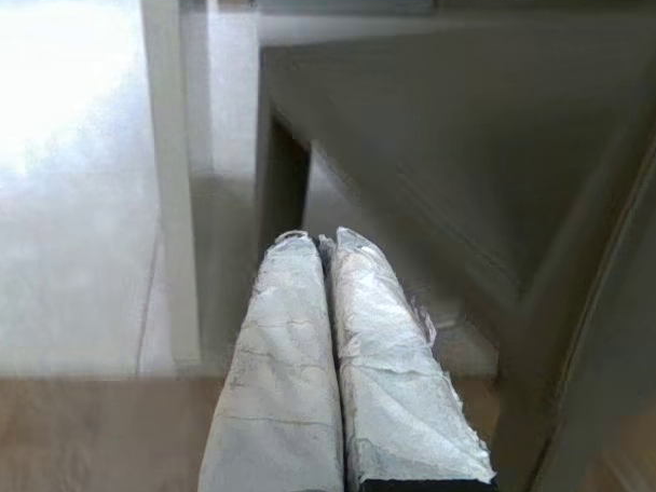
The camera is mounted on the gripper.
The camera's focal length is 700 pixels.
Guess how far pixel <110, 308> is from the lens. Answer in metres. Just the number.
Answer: 1.187
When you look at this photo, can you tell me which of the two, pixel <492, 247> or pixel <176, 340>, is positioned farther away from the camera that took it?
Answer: pixel <176, 340>
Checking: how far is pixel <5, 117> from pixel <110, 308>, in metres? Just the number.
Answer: 0.824
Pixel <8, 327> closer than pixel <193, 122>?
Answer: No
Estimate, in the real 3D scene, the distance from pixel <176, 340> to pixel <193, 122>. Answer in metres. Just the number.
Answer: 0.346
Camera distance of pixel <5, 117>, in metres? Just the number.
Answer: 1.730
